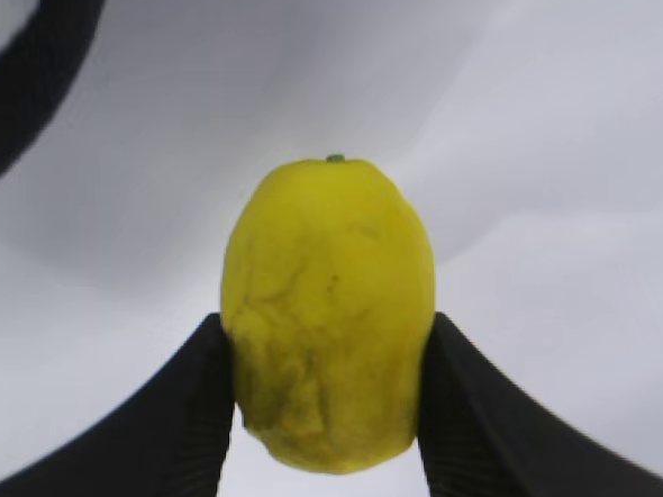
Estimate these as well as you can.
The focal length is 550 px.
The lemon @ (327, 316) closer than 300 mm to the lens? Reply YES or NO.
YES
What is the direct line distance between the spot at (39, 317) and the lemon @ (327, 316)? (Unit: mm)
about 133 mm
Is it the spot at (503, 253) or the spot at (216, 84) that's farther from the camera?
the spot at (503, 253)
